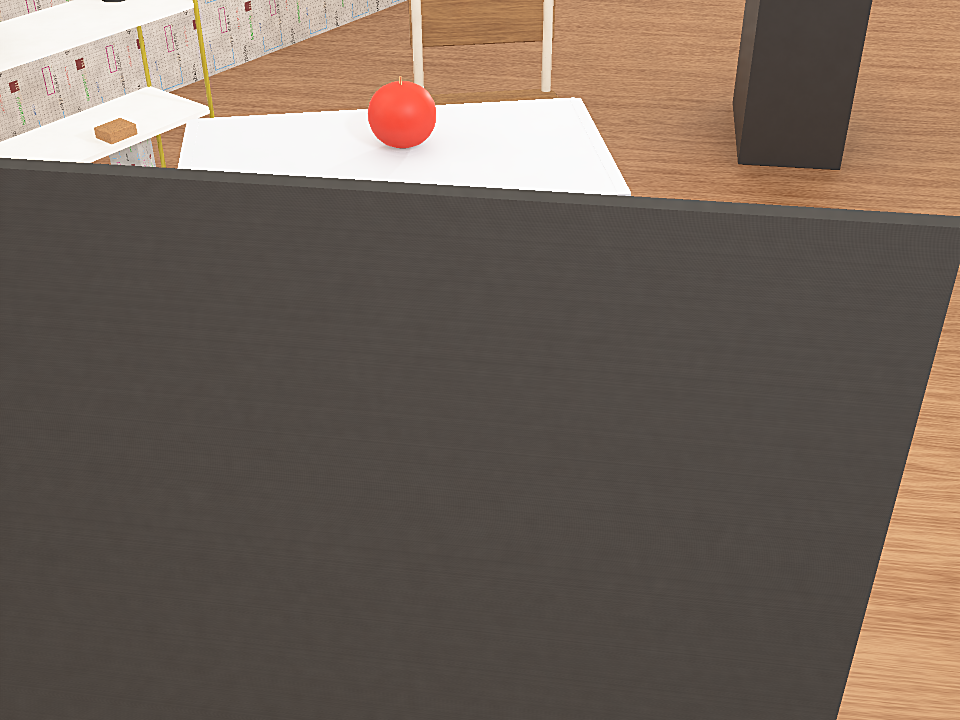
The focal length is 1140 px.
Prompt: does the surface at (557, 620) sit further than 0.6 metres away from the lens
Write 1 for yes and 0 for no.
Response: 1

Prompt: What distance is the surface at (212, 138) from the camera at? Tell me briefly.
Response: Somewhere near 1.42 metres.

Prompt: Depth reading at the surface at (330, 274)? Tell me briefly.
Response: Its depth is about 1.00 metres.

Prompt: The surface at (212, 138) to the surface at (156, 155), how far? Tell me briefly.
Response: ~2.89 metres

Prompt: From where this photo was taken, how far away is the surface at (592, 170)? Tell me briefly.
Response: Roughly 1.34 metres from the viewpoint.

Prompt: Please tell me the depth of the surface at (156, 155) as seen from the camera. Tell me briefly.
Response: 4.14 metres or so.

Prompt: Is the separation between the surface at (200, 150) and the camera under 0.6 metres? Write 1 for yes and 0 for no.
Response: 0

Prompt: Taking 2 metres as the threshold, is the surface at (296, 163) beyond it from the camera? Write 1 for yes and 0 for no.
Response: 0

